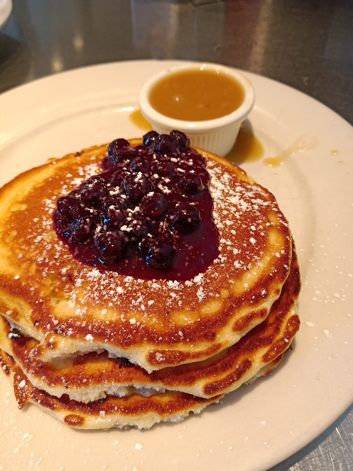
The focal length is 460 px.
How much distance separates the camera from the white ramekin at (208, 128)?
A. 27.3 centimeters
B. 13.2 centimeters

A.

Looking at this photo, what's the depth of the blueberry compote?
A. 20.1 centimeters
B. 43.4 centimeters

A.

Depth of the spot at pixel (165, 168) from the viewer?
A. 14.3 centimeters
B. 9.3 centimeters
C. 22.0 centimeters
D. 33.9 centimeters

C.

closest to cam between the spot at pixel (32, 120) and the spot at pixel (158, 174)?
A. the spot at pixel (158, 174)
B. the spot at pixel (32, 120)

A.

